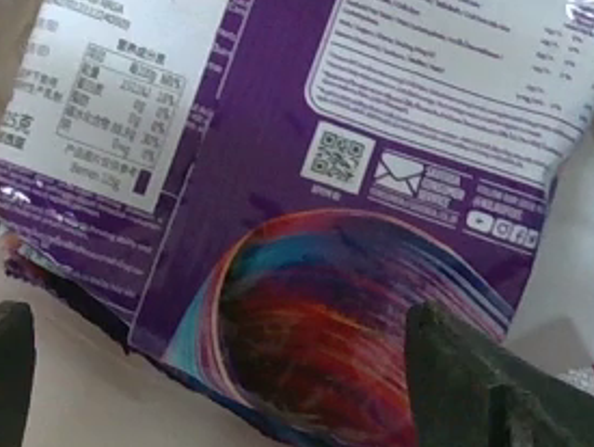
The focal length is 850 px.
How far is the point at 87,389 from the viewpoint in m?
0.203

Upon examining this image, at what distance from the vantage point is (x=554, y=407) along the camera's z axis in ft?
0.321

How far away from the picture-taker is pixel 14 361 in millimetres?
131

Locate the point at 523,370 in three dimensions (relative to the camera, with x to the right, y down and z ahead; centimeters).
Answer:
(2.9, 1.9, 11.2)

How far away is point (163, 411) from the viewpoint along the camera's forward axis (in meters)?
0.201

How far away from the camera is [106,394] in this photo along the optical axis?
0.203 metres

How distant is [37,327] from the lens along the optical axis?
0.206m

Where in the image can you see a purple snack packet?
(385,68)

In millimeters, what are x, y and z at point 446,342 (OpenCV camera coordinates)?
(22, 18, 128)

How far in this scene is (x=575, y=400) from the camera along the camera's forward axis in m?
0.101

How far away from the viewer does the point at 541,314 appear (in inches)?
7.88
